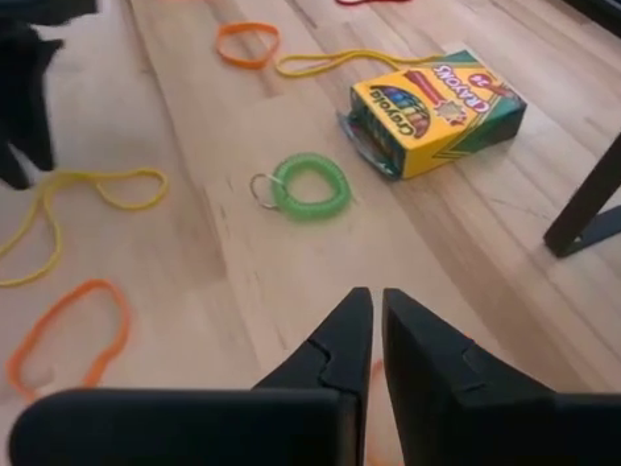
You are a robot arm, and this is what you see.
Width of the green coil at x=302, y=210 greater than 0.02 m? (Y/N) Y
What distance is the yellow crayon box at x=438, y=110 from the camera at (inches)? 11 in
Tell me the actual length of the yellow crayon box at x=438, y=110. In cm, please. 11 cm
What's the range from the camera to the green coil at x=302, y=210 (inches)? 10 in
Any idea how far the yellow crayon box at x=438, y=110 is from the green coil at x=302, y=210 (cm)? 11 cm
